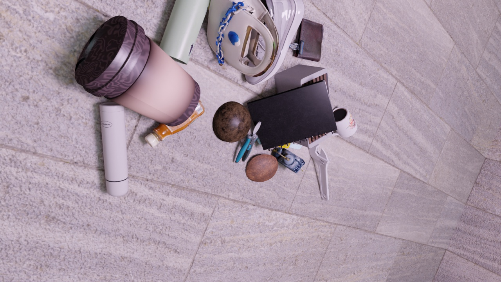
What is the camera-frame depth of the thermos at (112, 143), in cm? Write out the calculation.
Edges: (111, 102), (118, 195)
Physical size across the view ≈ 22.0 cm
Size in the image = sqrt((118 - 111)^2 + (195 - 102)^2) = 93 px
Focal length ≈ 360 px
Depth = focal length * physical size / size in the image = 360 * 22.0 / 93 = 85.2 cm
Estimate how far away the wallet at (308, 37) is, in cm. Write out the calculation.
Edges: (313, 21), (306, 59)
Physical size across the view ≈ 12.3 cm
Size in the image = sqrt((313 - 306)^2 + (59 - 21)^2) = 39 px
Depth = focal length * physical size / size in the image = 360 * 12.3 / 39 = 113.5 cm
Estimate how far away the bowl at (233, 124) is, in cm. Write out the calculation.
Edges: (231, 101), (231, 142)
Physical size across the view ≈ 11.9 cm
Size in the image = 142 - 101 = 41 px
Depth = focal length * physical size / size in the image = 360 * 11.9 / 41 = 104.5 cm
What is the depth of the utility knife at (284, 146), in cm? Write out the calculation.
Edges: (256, 141), (302, 147)
Physical size across the view ≈ 15.2 cm
Size in the image = sqrt((302 - 256)^2 + (147 - 141)^2) = 46 px
Depth = focal length * physical size / size in the image = 360 * 15.2 / 46 = 119.0 cm
